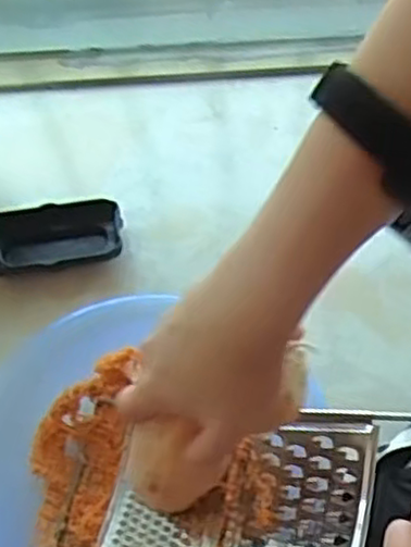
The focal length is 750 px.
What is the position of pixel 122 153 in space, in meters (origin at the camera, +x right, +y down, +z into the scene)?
(-0.072, -0.105, 0.662)

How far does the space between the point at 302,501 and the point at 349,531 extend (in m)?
0.033

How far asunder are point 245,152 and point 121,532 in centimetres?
32.8

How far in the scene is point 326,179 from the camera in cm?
31.5

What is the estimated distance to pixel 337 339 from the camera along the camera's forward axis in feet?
1.833

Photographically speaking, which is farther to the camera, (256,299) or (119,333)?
(119,333)

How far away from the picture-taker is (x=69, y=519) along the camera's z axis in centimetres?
50.5

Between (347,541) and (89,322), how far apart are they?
0.219 meters

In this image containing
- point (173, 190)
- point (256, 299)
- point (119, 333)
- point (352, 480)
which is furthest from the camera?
point (173, 190)

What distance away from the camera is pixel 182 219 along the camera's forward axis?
0.627 meters

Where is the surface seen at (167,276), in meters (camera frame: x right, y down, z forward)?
(-0.030, 0.003, 0.606)

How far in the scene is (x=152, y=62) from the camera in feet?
2.289

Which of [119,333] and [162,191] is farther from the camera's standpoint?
[162,191]

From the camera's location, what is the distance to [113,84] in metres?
0.693

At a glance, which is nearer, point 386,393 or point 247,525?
point 247,525

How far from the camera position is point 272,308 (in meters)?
0.341

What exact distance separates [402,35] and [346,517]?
25.6 centimetres

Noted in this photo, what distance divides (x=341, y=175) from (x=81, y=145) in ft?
1.312

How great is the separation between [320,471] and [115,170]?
1.107 ft

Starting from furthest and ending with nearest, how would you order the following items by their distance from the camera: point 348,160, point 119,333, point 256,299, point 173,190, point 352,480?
point 173,190
point 119,333
point 352,480
point 256,299
point 348,160

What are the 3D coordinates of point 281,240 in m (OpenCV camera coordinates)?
(0.034, -0.015, 0.332)

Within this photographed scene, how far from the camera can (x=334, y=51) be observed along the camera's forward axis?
0.699 metres

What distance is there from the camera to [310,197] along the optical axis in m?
0.320
